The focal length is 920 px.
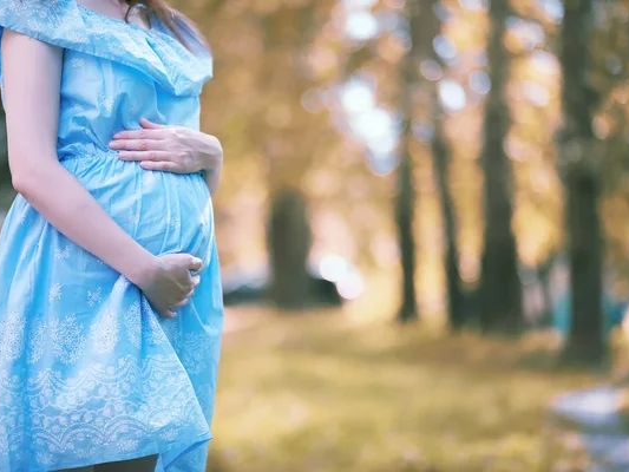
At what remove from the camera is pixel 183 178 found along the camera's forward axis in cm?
209

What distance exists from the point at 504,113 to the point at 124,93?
31.6 feet

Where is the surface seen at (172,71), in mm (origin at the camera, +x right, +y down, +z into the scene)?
(-319, -371, 2059)

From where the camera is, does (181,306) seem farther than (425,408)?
No

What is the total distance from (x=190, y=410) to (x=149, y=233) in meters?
0.38

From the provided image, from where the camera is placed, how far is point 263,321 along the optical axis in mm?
17907

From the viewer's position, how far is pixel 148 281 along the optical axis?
6.09ft

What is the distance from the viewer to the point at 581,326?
391 inches

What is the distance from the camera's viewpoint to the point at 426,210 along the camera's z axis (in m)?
19.9

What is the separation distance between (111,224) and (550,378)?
802 cm

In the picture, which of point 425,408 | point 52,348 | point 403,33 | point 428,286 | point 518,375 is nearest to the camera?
point 52,348

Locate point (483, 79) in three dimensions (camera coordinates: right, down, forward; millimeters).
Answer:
(2253, -2088, 12268)

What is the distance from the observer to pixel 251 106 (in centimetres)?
1164

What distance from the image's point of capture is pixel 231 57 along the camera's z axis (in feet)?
32.9

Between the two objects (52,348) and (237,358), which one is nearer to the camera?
(52,348)

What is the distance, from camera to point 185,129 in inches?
83.4

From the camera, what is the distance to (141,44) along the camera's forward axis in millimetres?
2011

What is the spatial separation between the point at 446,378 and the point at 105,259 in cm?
806

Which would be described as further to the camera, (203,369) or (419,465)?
(419,465)

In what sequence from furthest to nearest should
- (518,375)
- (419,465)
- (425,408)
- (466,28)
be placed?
1. (466,28)
2. (518,375)
3. (425,408)
4. (419,465)

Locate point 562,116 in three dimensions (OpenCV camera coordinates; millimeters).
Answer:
(2577, -1246, 9570)

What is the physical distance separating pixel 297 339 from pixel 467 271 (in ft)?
34.1

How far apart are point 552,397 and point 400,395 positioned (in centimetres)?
134
